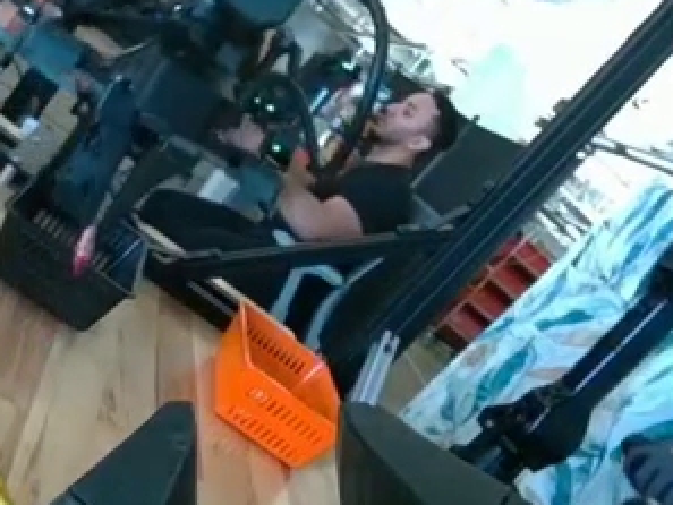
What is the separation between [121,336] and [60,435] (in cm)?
18.1

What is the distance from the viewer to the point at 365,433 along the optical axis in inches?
3.61

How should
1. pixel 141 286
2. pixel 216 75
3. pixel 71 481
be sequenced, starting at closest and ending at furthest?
pixel 71 481
pixel 216 75
pixel 141 286

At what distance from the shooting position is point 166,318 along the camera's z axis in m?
0.69

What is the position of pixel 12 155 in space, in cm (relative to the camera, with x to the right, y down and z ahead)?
(-31.3, -9.6, 67.8)

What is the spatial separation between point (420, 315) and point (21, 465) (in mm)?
513

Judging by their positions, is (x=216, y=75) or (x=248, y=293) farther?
(x=248, y=293)

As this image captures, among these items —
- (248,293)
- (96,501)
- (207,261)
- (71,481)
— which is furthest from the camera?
(248,293)

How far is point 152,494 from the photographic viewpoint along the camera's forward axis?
6.9 cm

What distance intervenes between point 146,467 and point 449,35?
452.1 cm

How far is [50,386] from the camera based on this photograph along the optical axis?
44.3 centimetres

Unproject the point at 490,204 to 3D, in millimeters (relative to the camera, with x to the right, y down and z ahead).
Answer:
(152, -46, 790)

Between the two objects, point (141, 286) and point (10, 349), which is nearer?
point (10, 349)

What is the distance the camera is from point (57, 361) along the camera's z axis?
1.564 ft

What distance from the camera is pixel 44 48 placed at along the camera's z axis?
1.364ft

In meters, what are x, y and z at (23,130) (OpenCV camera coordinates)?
(-0.348, -0.138, 0.784)

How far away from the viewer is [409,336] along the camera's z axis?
0.81 meters

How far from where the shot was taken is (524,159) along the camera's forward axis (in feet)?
2.58

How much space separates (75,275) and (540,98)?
13.153 feet

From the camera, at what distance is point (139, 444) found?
8.2cm

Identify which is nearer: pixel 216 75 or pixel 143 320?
pixel 216 75

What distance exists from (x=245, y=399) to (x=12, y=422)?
0.775 ft

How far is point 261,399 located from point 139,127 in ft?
0.82
